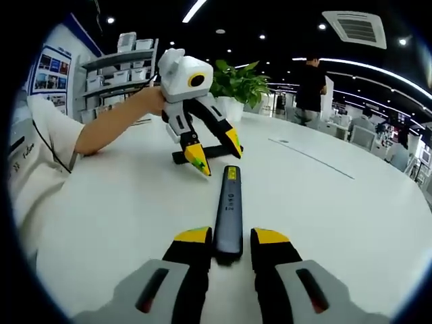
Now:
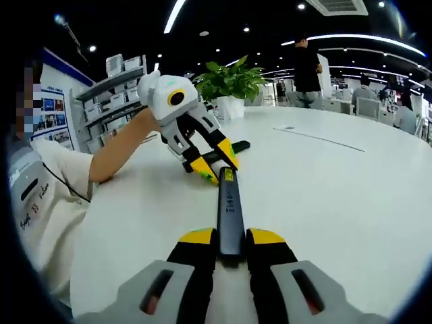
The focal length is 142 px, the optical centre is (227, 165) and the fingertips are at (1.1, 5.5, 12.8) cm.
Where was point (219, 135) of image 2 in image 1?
[226, 125]
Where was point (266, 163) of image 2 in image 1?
[258, 171]
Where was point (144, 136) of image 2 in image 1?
[139, 115]
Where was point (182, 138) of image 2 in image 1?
[184, 120]
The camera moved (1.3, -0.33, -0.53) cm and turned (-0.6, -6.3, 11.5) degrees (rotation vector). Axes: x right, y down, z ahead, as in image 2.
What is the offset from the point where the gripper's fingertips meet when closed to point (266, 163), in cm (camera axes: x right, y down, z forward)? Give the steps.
In image 1: (258, 171)
Lens distortion: small
With the camera's turn undone = (258, 171) rotated by (0.6, 6.3, -11.5) degrees = (275, 162)
Shift in x = 275 − 266 = 9 px, too small to triangulate
Estimated depth ≈ 24.0 cm
Right of the camera = (x − centre x) × depth / focal length = (266 − 227) × 24.0 / 142 = 6.6 cm
Down from the camera = (y − centre y) × depth / focal length = (163 − 165) × 24.0 / 142 = -0.3 cm
From the fingertips = (right, down, depth) − fingertips = (6.6, -0.3, 24.0) − (1.1, 5.5, 12.8) = (5.5, -5.8, 11.2) cm
Between the fingers? no
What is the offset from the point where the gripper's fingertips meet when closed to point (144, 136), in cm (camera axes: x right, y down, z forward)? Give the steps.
In image 1: (139, 115)
Lens distortion: too large to triangulate
Estimated depth ≈ 26.9 cm
Right of the camera ≈ -18.3 cm
Down from the camera ≈ -6.5 cm
From the fingertips = (right, down, depth) − fingertips = (-18.3, -6.5, 26.9) − (1.1, 5.5, 12.8) = (-19.4, -12.0, 14.1) cm
Between the fingers? no
